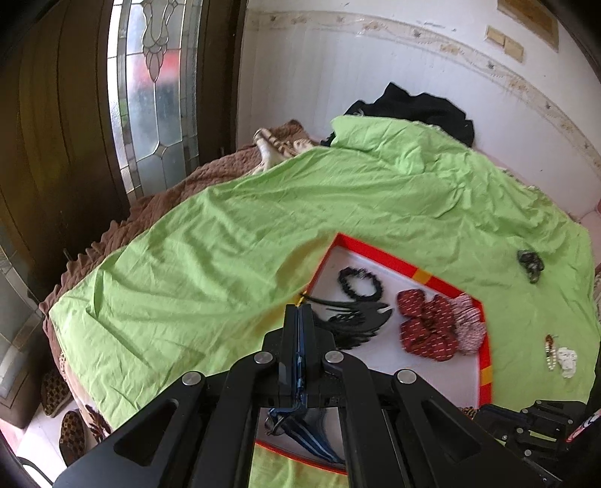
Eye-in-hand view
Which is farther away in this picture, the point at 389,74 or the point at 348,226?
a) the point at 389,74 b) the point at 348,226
a
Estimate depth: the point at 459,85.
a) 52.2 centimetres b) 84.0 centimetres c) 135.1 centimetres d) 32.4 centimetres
a
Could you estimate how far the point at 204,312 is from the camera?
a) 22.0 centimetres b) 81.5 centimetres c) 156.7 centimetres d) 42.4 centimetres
a
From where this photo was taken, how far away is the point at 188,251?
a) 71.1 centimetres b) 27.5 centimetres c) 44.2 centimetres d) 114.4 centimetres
b
